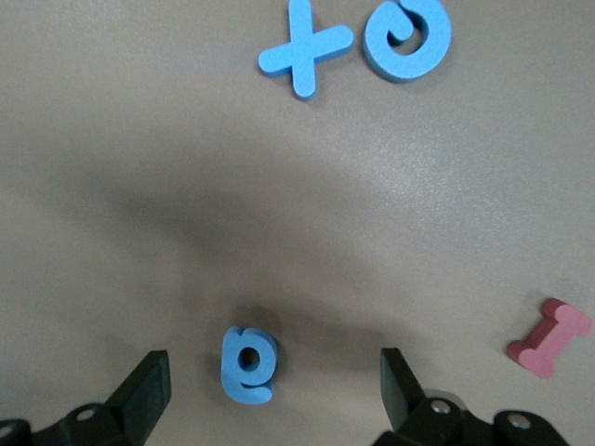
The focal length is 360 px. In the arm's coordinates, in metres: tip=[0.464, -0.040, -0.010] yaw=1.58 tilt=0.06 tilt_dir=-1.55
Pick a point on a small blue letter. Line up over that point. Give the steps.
Small blue letter: at (247, 365)
Spot straight below the gripper: (275, 355)
Gap right in the picture ≈ -0.012 m
Gap up in the picture ≈ -0.002 m
Picture right, in the arm's axes = (cos(yaw), sin(yaw)) = (cos(1.58), sin(1.58)) = (-0.009, 1.000)
Picture up, in the arm's axes = (-sin(yaw), cos(yaw)) = (-1.000, -0.009)
Move = gap right × picture right + gap up × picture up = -0.012 × (-0.009, 1.000) + (-0.002) × (-1.000, -0.009) = (0.002, -0.012) m
New position = tip + move = (0.464, -0.040) + (0.002, -0.012) = (0.466, -0.052) m
Length of the move = √(0.002² + (-0.012)²) = 0.012 m
Lined up already (within 0.02 m)? 0.012 < 0.02, so yes
